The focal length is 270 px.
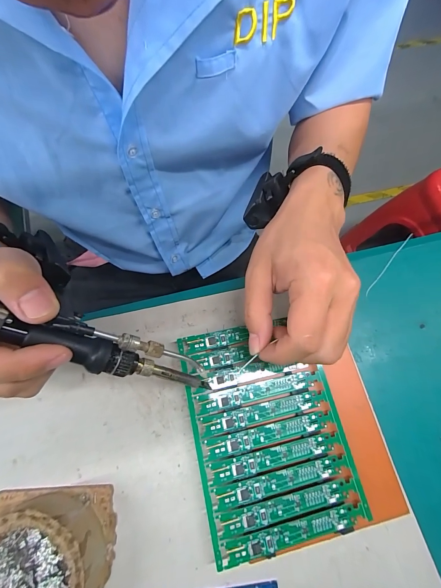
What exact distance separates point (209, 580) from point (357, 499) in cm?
12.6

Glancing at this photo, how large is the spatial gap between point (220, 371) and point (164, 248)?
219 millimetres

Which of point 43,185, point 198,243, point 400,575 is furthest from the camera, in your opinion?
point 198,243

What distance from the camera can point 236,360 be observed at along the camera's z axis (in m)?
0.241

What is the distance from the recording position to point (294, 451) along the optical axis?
8.70 inches

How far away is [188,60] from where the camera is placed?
20.4cm

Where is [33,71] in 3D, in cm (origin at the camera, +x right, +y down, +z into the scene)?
(-13.0, -15.5, 19.0)

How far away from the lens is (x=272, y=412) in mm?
229

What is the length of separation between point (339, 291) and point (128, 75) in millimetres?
202

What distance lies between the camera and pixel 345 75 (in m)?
0.269

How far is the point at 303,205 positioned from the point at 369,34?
0.180 metres

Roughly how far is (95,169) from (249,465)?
307mm

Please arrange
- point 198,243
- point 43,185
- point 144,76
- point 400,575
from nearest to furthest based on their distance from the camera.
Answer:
point 144,76, point 400,575, point 43,185, point 198,243

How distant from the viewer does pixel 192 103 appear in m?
0.236

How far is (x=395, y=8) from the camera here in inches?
9.29

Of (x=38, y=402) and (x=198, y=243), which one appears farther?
(x=198, y=243)

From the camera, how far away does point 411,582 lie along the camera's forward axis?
203mm

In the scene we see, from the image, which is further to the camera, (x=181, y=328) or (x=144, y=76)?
(x=181, y=328)

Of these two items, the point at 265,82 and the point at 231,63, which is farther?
the point at 265,82

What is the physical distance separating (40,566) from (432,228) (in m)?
0.875

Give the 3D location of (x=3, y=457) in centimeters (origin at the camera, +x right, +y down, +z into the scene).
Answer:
(-17.6, 13.3, 22.3)

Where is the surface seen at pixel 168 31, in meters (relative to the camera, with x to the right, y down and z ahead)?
(-0.032, -0.158, 0.165)

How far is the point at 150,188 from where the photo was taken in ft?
1.024
